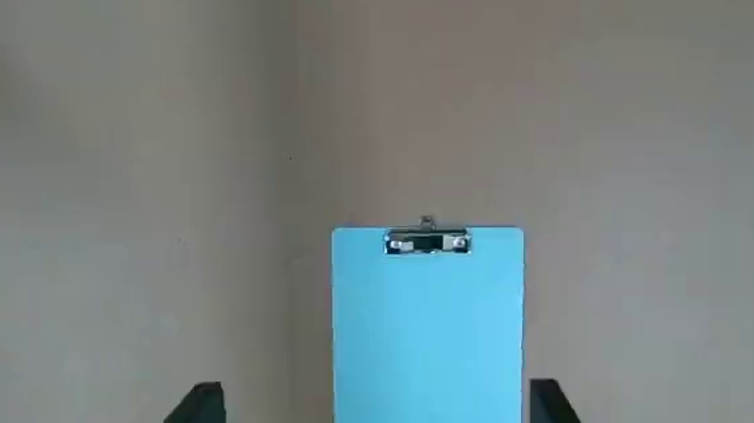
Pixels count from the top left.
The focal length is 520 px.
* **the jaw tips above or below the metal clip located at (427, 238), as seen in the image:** Below.
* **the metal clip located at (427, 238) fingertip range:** 0.442m.
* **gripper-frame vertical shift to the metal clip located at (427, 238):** Down 0.039m.
